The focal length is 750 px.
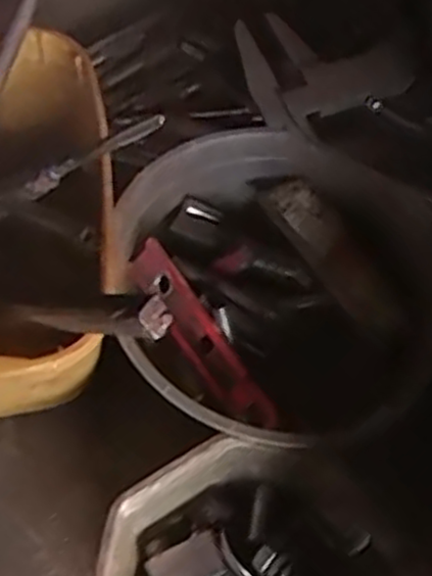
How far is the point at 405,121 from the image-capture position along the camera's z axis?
384 mm

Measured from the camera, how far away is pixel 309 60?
396mm

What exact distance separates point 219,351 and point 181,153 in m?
0.11

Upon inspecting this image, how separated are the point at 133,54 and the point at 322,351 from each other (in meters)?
0.25

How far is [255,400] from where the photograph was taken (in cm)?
34.4

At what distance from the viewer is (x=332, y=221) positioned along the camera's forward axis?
1.294 feet

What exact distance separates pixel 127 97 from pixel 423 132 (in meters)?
0.20

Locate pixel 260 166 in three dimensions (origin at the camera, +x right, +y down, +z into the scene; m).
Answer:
(0.025, -0.065, 0.421)

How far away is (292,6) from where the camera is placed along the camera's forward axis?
0.51 meters

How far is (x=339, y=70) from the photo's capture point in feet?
1.29

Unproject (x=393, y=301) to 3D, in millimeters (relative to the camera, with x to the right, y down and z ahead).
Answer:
(90, 7, 376)

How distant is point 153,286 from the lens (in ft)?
1.23

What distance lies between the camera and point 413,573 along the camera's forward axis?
0.797 ft

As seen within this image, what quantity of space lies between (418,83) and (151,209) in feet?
0.49

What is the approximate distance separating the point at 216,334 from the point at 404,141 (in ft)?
0.45

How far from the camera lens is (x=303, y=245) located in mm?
388

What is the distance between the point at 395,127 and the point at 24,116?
0.19 metres

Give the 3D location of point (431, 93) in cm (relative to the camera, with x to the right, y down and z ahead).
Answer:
(10.8, -9.6, 38.3)
